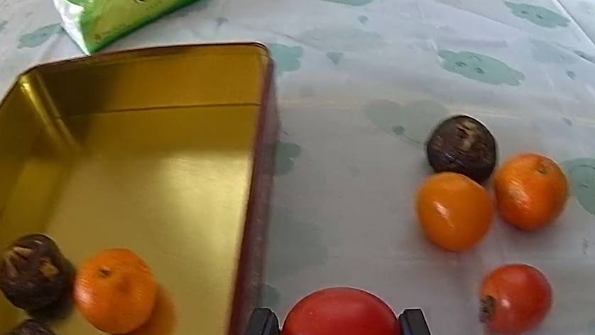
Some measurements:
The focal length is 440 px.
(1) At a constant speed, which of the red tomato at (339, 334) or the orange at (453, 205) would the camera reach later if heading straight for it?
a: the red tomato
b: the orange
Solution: b
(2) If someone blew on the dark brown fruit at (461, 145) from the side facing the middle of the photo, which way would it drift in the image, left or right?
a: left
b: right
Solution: b
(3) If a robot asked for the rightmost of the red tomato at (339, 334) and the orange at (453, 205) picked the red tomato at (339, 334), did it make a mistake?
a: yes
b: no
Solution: a
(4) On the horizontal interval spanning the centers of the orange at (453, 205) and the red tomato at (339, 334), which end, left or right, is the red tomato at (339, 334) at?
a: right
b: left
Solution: b
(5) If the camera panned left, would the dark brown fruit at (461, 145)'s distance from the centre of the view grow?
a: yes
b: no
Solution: a
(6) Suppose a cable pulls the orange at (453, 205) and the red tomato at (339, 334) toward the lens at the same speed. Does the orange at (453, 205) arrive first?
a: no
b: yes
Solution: a
